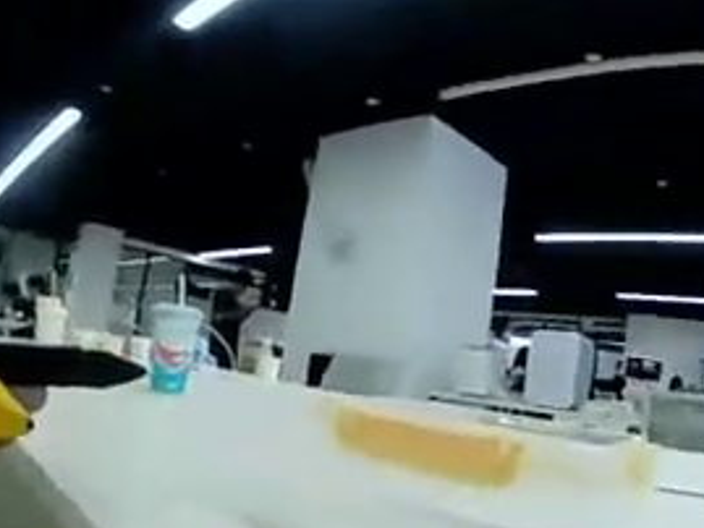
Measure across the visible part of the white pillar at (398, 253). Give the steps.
True span ≈ 137.1 cm
Endpoints: (302, 241), (494, 265)
Span in the image = √((494 − 302)² + (265 − 241)²) = 193 px
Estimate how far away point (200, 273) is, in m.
5.273
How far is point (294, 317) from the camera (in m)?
3.766
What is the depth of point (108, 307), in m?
5.344
